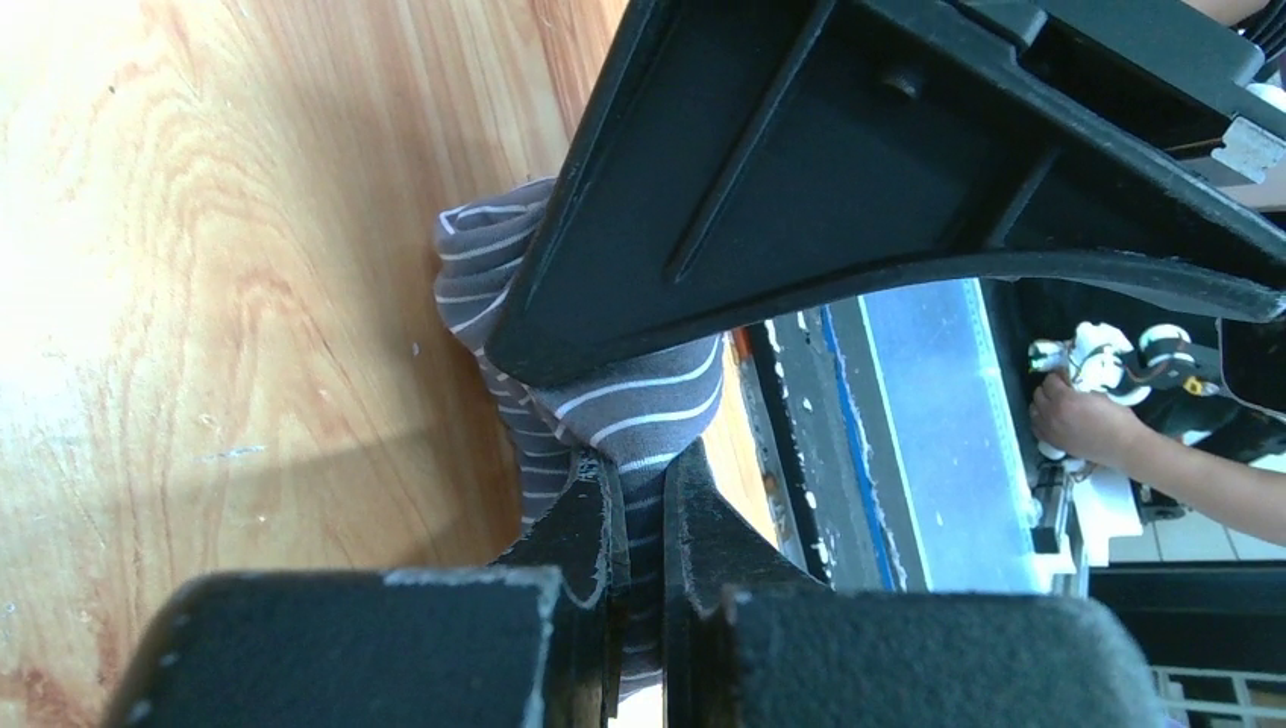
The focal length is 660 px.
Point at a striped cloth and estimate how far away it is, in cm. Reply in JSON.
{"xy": [636, 413], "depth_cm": 12.0}
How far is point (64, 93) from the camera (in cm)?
9.9
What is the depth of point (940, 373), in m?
0.509
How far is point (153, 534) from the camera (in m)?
0.098
